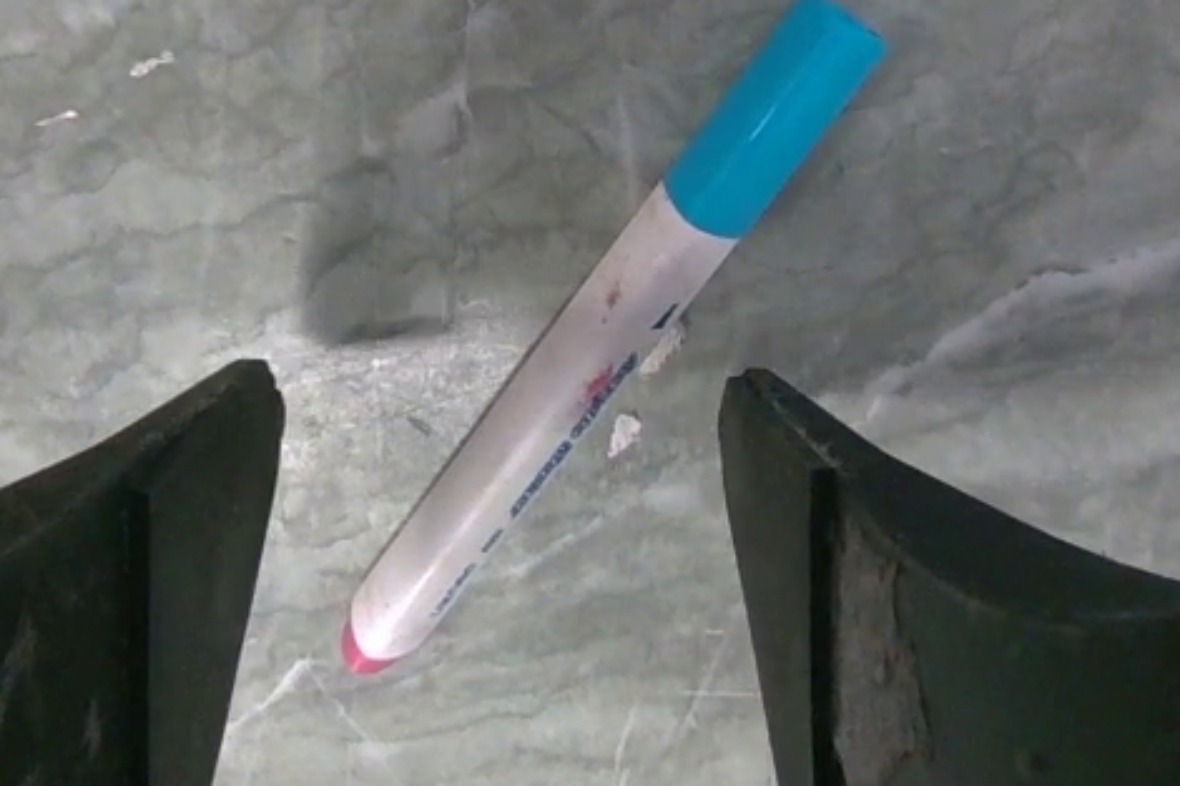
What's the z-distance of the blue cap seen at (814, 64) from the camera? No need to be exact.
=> 13 cm
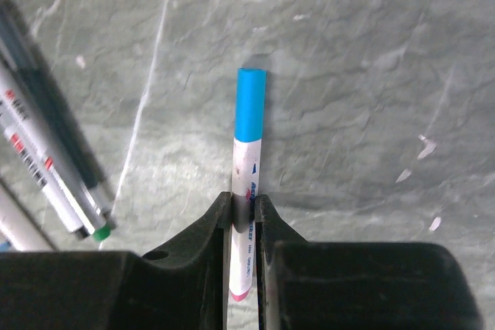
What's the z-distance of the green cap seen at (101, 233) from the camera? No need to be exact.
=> 17 cm
